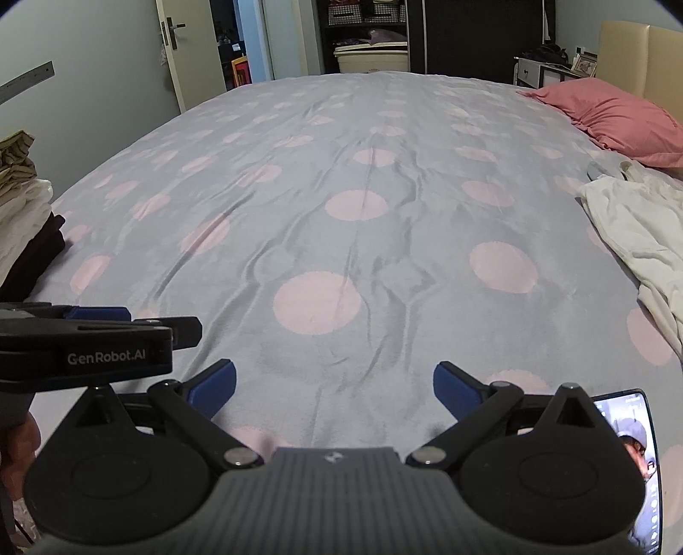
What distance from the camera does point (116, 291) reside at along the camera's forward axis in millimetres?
290

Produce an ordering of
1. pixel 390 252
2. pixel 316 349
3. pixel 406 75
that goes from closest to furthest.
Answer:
pixel 316 349
pixel 390 252
pixel 406 75

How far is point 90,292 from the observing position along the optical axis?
29.5cm

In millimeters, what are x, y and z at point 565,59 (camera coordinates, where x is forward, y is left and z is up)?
(1230, -1410, 1429)

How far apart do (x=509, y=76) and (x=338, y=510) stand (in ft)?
8.195

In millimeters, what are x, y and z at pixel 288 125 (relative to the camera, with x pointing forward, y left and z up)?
(631, 115, 354)

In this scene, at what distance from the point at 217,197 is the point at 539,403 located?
435 millimetres

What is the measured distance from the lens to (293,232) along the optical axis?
1.082 ft

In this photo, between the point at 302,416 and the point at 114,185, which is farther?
the point at 114,185

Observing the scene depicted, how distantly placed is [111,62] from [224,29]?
2206mm

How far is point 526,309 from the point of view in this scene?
0.235 meters

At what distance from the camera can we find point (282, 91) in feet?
3.340

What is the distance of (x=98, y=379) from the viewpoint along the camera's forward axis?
86mm

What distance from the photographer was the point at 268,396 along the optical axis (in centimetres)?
20.2

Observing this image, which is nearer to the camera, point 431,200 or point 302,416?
point 302,416

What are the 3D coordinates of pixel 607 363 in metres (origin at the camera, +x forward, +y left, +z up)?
(0.186, -0.216, -0.062)

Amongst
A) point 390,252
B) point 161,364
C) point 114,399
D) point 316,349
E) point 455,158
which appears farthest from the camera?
point 455,158

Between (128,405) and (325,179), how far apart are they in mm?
388

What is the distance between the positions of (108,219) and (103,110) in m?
1.567

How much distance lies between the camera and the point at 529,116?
689 mm

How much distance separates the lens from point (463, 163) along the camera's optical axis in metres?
0.438

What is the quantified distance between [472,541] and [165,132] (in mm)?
1102

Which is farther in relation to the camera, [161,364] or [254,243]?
[254,243]
